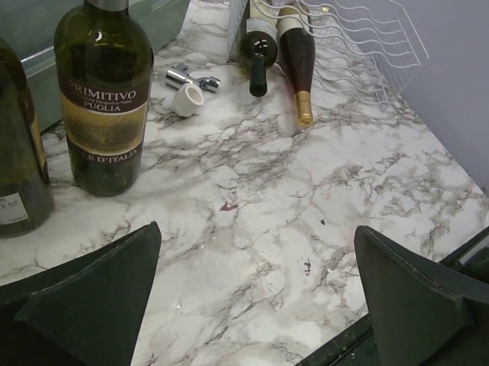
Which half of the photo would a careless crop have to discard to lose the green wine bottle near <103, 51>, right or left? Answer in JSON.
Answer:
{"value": "left"}
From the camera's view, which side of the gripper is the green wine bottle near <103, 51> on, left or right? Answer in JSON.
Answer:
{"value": "left"}
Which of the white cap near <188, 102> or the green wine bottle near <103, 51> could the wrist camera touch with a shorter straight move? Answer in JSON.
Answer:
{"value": "the green wine bottle"}
